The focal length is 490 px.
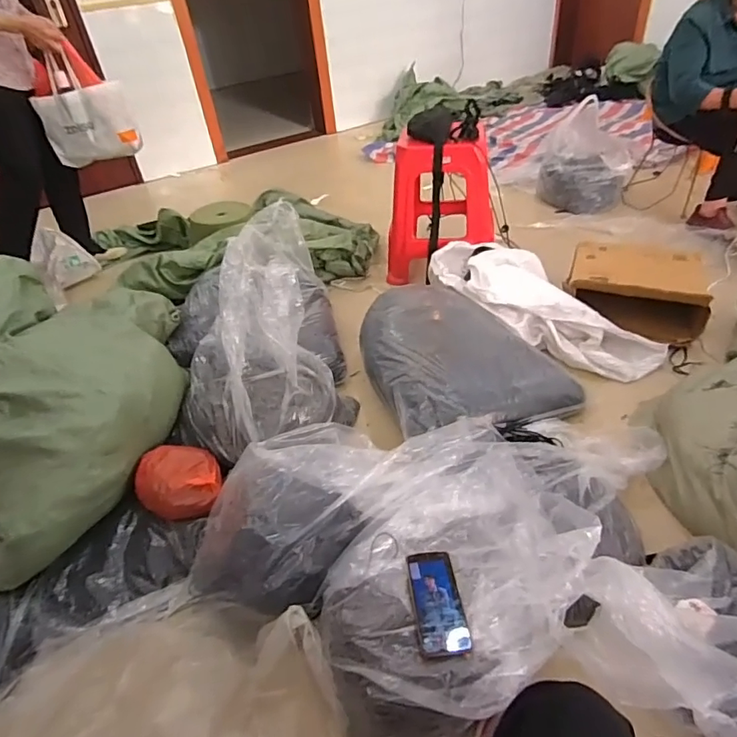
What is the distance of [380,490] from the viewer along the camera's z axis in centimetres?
97.2

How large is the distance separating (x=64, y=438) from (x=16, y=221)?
57.95 inches

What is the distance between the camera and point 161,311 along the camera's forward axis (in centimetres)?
131.6

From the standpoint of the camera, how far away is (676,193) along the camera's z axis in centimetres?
221.3

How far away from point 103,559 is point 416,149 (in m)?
1.503

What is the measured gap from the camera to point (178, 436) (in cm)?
126.1

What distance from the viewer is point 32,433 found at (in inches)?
38.53

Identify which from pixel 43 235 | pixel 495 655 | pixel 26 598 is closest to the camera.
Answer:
pixel 495 655

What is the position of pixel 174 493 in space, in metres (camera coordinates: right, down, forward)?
(-0.413, 0.266, 1.047)

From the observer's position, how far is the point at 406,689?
2.282 ft

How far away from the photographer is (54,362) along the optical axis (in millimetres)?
1051

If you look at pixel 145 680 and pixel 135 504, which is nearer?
pixel 145 680

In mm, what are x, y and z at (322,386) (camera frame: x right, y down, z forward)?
(-116, 46, 1231)

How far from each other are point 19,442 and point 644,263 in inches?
70.41

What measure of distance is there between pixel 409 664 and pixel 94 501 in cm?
73.2

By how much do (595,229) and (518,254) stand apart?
2.632 feet

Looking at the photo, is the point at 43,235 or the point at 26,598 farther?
the point at 43,235

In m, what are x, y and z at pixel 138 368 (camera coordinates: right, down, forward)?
(-0.562, 0.001, 1.202)

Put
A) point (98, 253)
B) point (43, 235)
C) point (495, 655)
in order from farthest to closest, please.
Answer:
1. point (98, 253)
2. point (43, 235)
3. point (495, 655)

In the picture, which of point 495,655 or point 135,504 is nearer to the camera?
point 495,655

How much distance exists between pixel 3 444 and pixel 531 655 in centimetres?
101.1

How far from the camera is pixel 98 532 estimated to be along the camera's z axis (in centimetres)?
104.1

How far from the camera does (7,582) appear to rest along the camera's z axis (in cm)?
95.7
